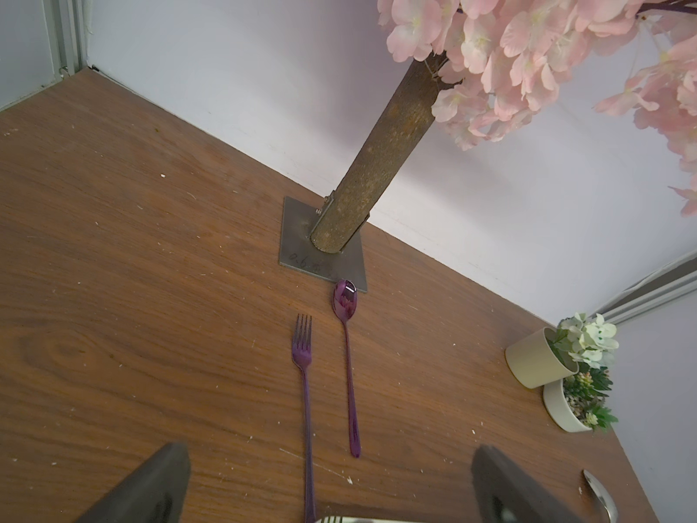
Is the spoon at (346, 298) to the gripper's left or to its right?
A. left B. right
B.
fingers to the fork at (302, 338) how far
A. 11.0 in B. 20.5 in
A.
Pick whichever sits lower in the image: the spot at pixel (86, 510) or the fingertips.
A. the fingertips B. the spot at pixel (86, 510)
B.
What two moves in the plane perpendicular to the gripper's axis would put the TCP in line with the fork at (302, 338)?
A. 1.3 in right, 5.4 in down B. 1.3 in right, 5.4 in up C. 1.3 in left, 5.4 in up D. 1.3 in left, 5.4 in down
D.
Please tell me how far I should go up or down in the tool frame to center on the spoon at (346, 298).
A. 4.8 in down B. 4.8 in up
A.
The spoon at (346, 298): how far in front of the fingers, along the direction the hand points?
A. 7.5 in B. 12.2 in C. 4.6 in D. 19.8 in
B.
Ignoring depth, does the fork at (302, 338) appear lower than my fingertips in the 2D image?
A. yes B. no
B.
